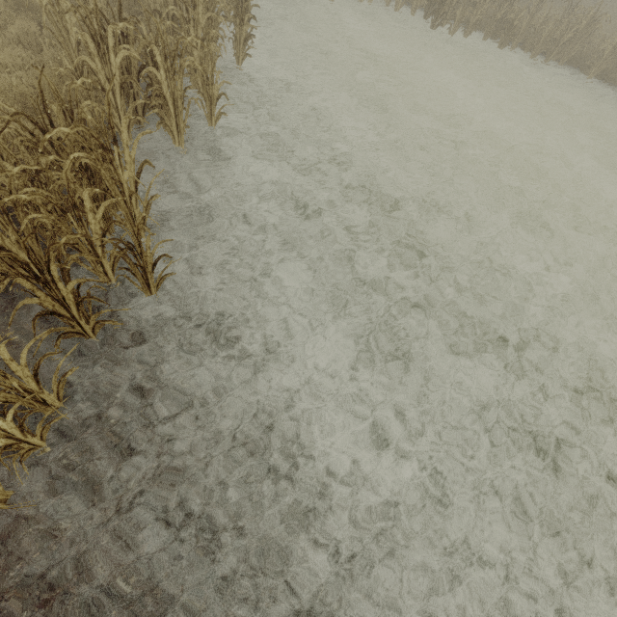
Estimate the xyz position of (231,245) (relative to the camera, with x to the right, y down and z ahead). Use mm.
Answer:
(-1220, -1005, 4910)

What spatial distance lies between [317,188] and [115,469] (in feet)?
17.9

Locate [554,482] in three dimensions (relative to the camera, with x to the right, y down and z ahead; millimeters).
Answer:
(3225, 2278, 4039)

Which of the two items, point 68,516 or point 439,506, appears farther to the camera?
point 439,506

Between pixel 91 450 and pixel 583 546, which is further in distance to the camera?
pixel 583 546

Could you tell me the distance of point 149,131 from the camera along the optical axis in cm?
368

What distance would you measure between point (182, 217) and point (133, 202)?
3.32 ft

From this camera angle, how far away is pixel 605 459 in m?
4.38

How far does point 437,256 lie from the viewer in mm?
5891

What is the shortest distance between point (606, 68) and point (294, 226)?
17.1 meters

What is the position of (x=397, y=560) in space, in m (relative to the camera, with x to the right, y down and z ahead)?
(0.93, 2.63, 3.21)

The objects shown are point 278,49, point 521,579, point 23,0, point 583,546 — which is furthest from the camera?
point 278,49

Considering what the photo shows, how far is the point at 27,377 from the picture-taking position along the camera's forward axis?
2.60 metres

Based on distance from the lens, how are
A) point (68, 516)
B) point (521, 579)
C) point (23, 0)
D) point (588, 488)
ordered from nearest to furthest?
point (68, 516), point (521, 579), point (588, 488), point (23, 0)

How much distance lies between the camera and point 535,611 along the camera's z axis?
3240 mm

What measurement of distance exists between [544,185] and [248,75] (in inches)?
331

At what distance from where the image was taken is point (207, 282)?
4.45 m

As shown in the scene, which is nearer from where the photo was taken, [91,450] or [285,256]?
[91,450]

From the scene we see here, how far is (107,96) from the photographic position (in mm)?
3004

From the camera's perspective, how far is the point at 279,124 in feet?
23.1

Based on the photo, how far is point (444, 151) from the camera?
818 cm

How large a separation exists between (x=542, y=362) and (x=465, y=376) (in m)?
1.58

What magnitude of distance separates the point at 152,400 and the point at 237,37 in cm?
840
